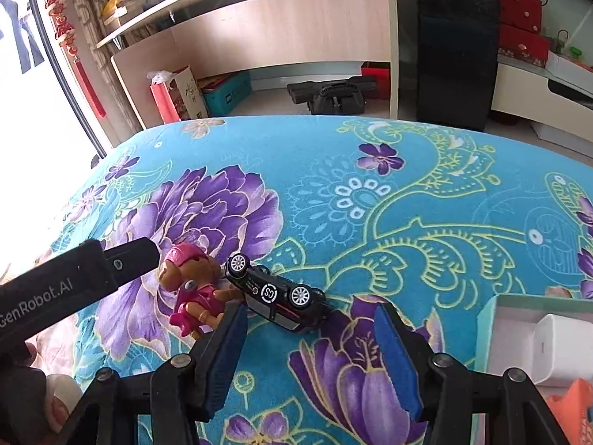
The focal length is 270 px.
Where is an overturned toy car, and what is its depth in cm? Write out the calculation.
Location: (276, 291)
Opposite edges: (264, 318), (283, 278)
Size in pixels = √((283 − 264)² + (318 − 278)²) = 44 px
Actual size ≈ 2.6 cm
Depth = focal length × actual size / size in pixels = 270 × 2.6 / 44 = 16.0 cm
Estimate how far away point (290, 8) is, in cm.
90.1
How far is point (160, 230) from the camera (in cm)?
23.0
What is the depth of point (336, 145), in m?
0.258
